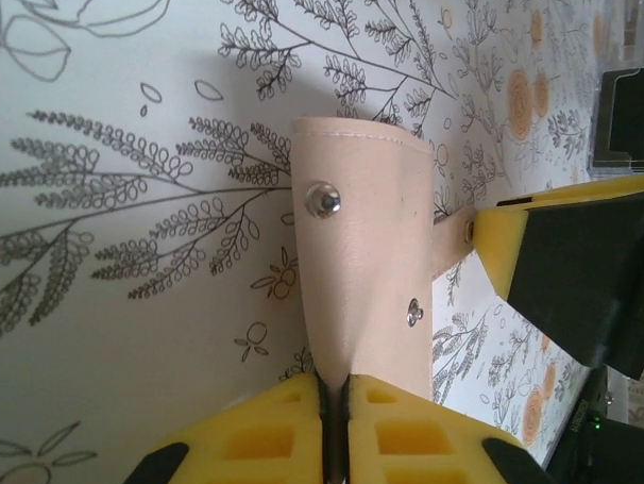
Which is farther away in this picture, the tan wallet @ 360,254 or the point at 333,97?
point at 333,97
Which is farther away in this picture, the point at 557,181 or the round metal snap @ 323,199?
point at 557,181
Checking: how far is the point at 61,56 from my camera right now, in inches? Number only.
2.8
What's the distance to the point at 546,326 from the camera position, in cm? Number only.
14.5
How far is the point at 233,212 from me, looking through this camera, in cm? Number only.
9.7
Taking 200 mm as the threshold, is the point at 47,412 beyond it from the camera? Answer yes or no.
no
